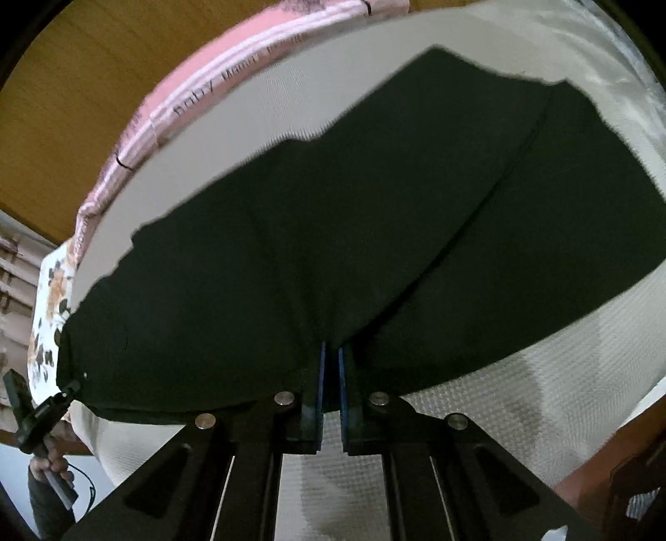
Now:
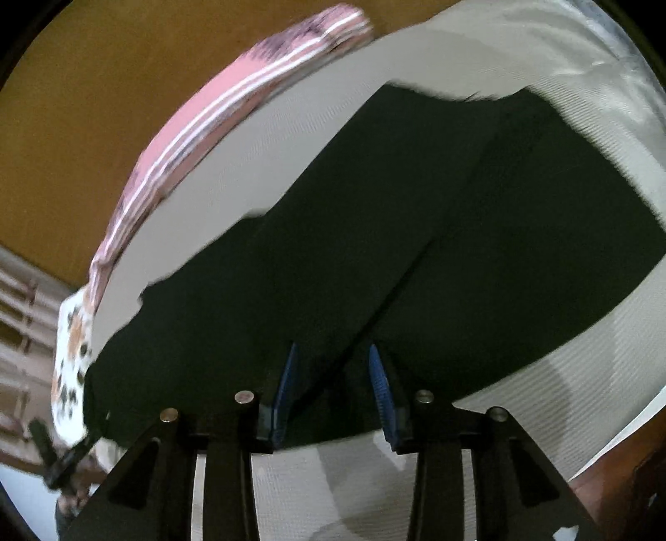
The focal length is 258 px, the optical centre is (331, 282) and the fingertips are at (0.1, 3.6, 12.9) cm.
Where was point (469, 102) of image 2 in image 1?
[513, 80]
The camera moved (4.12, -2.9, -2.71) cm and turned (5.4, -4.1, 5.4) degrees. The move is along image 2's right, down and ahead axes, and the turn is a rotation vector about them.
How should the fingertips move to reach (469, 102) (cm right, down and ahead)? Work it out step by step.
Same point in image 1: (513, 80)
Lens distortion: too large to triangulate
Estimated depth ~ 16.6 cm
Right of the camera ~ 12.6 cm
Down from the camera ~ -16.4 cm
Offset = (right, down, depth) - fingertips = (12.6, -16.4, 16.6) - (0.1, 3.6, 12.9) = (12.5, -20.0, 3.7) cm
Is that point where the fingertips would close? no
